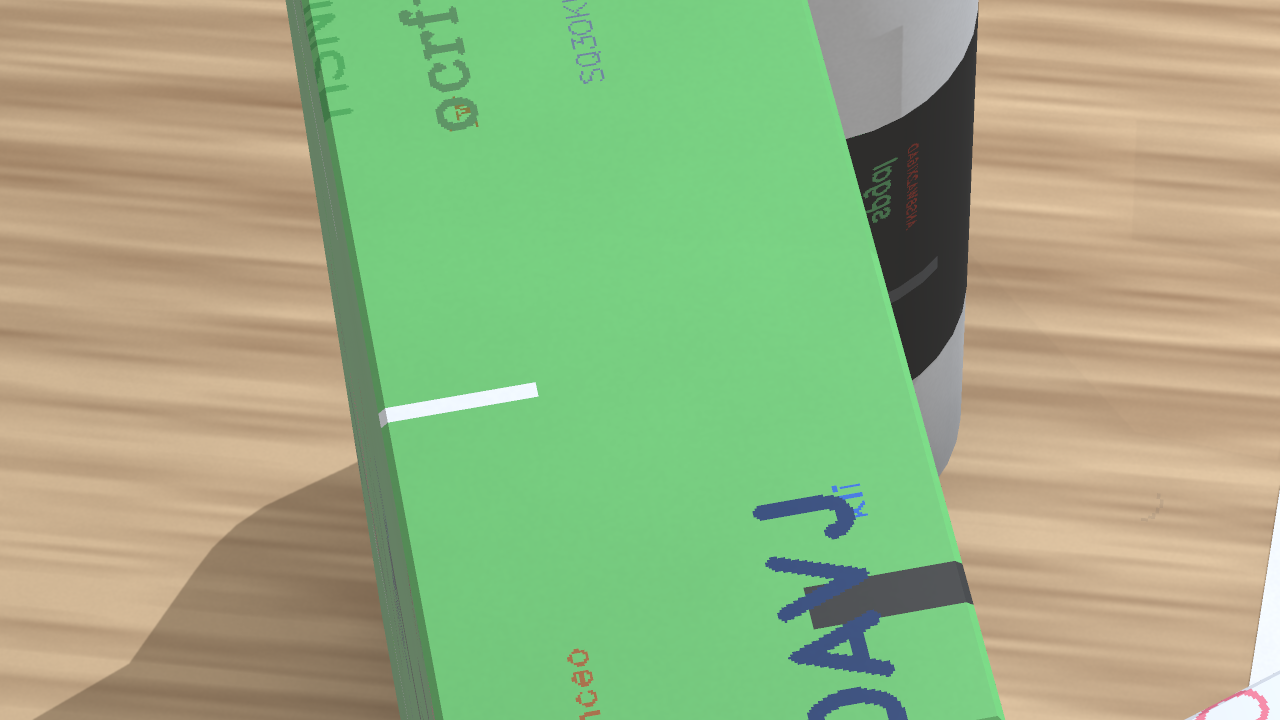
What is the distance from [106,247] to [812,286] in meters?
0.374

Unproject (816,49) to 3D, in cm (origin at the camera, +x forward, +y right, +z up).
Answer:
(49.0, 2.0, 3.5)

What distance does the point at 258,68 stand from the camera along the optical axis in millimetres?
849

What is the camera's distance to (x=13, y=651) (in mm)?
773

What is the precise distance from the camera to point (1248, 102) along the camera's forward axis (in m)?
0.835

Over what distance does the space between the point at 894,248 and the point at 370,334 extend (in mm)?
257

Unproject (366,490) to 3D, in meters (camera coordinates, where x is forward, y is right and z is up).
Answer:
(0.682, -0.043, -0.020)

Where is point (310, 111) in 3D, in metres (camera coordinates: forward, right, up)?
(0.579, -0.044, 0.033)

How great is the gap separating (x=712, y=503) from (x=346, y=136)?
2.52 inches

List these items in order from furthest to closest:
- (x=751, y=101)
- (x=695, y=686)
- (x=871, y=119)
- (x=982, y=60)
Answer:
(x=982, y=60) > (x=871, y=119) > (x=751, y=101) > (x=695, y=686)

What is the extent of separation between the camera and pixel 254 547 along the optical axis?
0.784 meters

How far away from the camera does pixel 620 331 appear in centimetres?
46.8

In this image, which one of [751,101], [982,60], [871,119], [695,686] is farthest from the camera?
[982,60]

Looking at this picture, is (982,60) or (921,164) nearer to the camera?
(921,164)

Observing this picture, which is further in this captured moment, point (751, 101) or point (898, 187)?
point (898, 187)

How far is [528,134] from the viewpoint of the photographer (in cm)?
48.4

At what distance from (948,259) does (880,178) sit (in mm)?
41

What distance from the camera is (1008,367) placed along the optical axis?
0.801m

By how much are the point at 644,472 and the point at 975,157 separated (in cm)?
38.1

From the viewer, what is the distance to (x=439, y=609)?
0.448 m

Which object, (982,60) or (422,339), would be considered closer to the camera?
(422,339)

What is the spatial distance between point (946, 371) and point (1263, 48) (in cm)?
12.1

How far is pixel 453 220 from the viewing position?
1.566 feet
